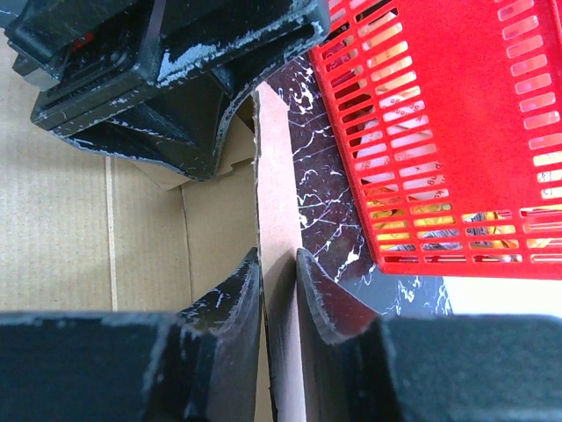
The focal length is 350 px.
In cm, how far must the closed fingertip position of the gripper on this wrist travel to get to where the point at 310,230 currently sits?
19.2

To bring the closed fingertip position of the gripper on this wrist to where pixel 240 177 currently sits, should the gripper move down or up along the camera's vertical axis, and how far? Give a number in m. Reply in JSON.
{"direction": "up", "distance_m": 0.040}

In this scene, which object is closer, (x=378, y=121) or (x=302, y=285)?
(x=302, y=285)

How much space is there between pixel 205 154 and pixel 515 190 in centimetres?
29.3

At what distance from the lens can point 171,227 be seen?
0.21 metres

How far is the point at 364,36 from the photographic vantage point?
351mm

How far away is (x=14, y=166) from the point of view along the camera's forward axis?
0.492 feet

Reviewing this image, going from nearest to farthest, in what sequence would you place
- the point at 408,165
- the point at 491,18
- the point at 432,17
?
the point at 491,18 < the point at 432,17 < the point at 408,165

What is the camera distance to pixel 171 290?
20.1 cm

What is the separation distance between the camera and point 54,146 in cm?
16.4

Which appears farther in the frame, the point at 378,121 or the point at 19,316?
the point at 378,121

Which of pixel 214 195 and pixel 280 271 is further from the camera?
pixel 214 195

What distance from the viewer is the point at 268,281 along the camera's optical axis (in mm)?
124

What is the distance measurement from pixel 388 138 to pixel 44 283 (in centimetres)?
32.8

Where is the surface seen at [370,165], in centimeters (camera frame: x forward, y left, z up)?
(39.9, -9.9, 5.7)

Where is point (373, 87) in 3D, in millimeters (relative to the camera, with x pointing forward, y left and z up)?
(362, -94, 134)

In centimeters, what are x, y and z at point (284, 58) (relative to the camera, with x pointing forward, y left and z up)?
(9.3, 0.0, 4.2)

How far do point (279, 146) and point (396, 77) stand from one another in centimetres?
24.7

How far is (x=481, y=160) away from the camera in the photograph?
322 millimetres

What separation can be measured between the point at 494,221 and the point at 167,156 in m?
0.31

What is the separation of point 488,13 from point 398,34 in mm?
77

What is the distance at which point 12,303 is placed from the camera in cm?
14.2

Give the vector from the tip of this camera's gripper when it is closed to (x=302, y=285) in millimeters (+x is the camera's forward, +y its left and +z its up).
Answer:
(-43, -7, -2)

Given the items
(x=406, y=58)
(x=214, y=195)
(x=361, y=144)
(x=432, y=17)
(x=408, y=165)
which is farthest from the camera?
(x=361, y=144)

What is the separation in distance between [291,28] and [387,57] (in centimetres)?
30.9

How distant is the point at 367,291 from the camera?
0.41m

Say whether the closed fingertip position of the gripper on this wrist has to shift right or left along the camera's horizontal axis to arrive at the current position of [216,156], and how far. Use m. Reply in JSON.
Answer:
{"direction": "left", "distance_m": 0.029}
